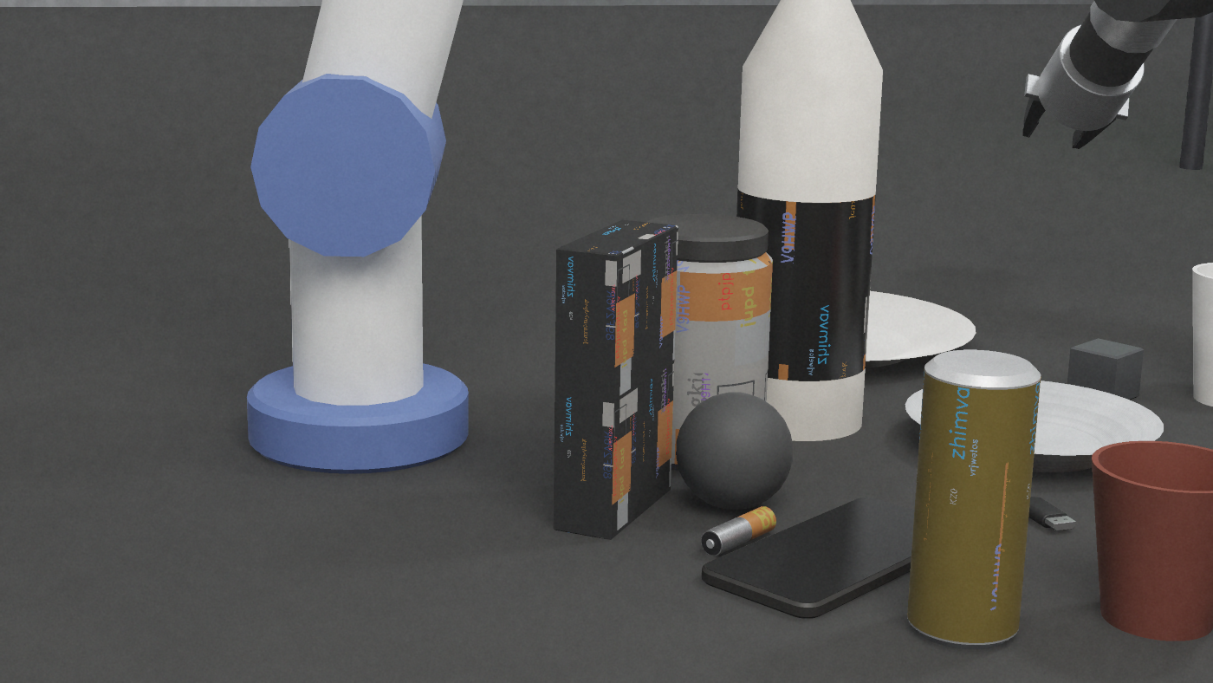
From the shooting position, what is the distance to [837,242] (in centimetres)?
108.4

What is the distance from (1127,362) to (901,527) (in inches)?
13.04

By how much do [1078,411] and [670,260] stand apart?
1.113 feet

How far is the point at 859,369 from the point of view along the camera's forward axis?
112.4 cm

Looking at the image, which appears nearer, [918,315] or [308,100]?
[308,100]

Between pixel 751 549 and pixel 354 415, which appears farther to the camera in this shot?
pixel 354 415

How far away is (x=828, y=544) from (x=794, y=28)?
1.087 feet

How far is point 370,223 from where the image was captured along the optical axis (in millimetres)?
1009

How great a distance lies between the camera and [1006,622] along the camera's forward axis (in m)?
0.818

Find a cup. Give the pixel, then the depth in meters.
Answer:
(1155,538), 0.815 meters

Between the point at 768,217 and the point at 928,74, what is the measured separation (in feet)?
7.063

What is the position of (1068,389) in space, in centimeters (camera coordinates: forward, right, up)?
(116.7, 31.0, -3.2)

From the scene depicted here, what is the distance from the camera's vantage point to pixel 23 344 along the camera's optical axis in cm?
130.2

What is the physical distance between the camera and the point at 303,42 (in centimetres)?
351.3

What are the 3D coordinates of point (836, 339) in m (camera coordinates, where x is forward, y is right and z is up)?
(1.102, 0.146, 0.001)

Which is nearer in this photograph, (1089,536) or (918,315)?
(1089,536)

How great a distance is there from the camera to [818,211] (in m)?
1.076

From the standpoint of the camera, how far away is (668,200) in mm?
1912

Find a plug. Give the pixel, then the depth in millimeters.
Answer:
(1049, 515), 972 millimeters
